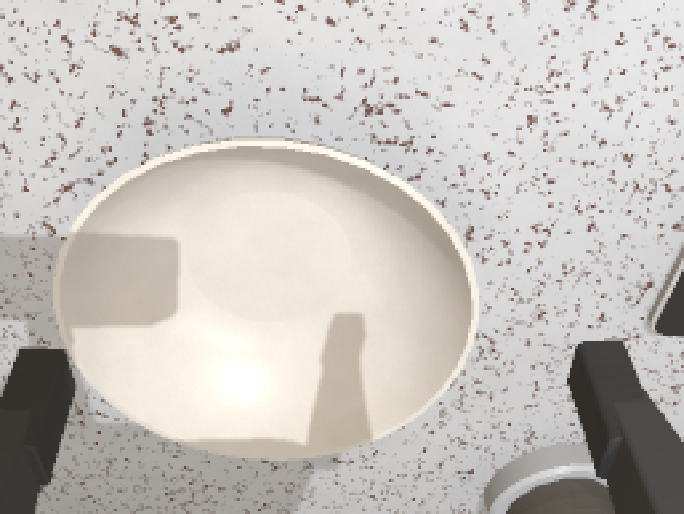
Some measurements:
Q1. How far away does the spot at [235, 163] sit from the point where this was shot?
A) 3.5 in
B) 6.6 in
C) 24.4 in
D) 12.7 in
A1. D)

Q2. For this image, is the camera closer to the spot at [243, 478] or not, when compared with the spot at [653, 121]?
A) No
B) Yes
A2. A)

Q3. Compute the norm of the vector from the spot at [624, 315] to the bowl at [264, 299].
A) 13.1 in
B) 4.1 in
C) 7.3 in
A3. C)

